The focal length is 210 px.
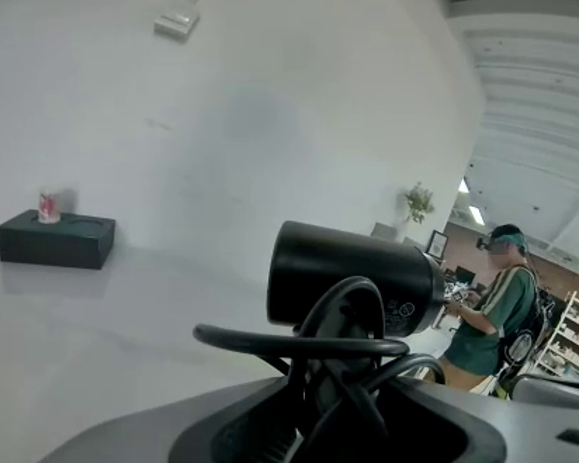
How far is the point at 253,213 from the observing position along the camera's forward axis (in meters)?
0.689

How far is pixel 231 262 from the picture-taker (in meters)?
0.691

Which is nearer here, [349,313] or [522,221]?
[349,313]

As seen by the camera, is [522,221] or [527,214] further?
[522,221]

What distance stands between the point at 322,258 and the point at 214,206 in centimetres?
55.9

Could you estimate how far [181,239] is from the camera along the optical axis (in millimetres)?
601

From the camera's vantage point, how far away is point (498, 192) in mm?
2636

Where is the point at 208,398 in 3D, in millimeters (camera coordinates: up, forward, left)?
(-65, 69, 36)

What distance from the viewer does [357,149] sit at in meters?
0.817

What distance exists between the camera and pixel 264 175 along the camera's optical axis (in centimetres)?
67.3

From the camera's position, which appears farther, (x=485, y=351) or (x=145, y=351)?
(x=485, y=351)

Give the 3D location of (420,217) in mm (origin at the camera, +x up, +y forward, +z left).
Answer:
(92, 931, -640)

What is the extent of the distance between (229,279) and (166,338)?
11.55 inches

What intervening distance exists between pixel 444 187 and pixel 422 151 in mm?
465

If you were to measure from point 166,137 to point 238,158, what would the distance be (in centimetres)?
19.7

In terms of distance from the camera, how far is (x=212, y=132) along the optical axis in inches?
22.40

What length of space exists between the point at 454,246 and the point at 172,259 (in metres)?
5.790

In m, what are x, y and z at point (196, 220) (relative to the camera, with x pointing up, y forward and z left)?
(0.036, 0.608, 0.264)

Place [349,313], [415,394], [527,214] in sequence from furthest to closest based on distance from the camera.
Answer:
[527,214] → [349,313] → [415,394]

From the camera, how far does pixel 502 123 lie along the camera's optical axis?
56.83 inches

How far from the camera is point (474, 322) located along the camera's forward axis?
0.762 m

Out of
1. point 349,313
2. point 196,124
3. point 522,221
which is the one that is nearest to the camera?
point 349,313

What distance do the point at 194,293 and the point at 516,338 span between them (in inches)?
58.22
